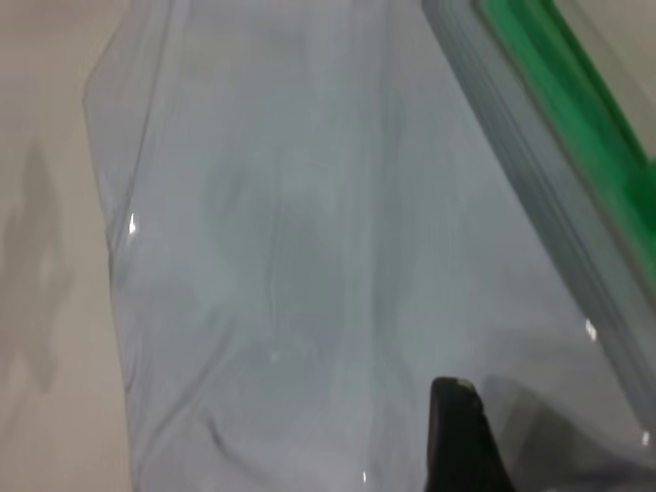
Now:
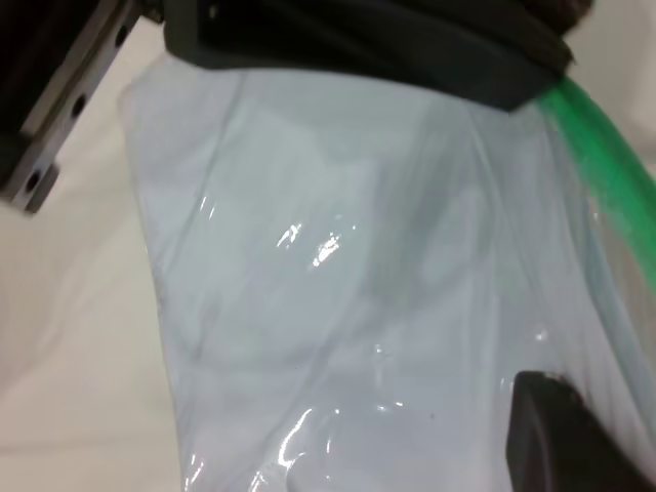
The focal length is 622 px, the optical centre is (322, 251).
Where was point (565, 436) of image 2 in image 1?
on the gripper
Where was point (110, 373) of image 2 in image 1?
[66, 447]
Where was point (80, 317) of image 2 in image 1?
[41, 407]
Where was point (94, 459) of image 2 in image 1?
out of view
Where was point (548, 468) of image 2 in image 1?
on the gripper
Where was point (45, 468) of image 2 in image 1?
out of view
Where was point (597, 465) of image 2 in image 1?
on the gripper
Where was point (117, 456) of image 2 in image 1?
out of view
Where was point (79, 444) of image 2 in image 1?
out of view
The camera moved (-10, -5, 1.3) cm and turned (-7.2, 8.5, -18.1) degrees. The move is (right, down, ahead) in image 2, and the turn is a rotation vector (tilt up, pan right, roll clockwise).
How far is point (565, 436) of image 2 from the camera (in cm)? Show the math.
Same point in image 1: it moves with the camera, so can't triangulate
Estimated depth ~ 10.0 cm
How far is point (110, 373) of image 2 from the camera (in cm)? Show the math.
Same point in image 1: (66, 447)
Lens distortion: small
Corrected for the turn = (66, 447) rotated by (7.2, -8.5, 18.1) degrees = (-81, 269)
Shift in x = -81 - 110 = -191 px
Pixels from centre = -81 - 322 = -403 px
Depth = (focal length * move right - pixels from centre * move ahead) / shift = (622 * (-10) - (-403) * 1.3) / (-191) = (-6220 - (-523.9)) / (-191) = -5696.1 / (-191) = 29.8 cm
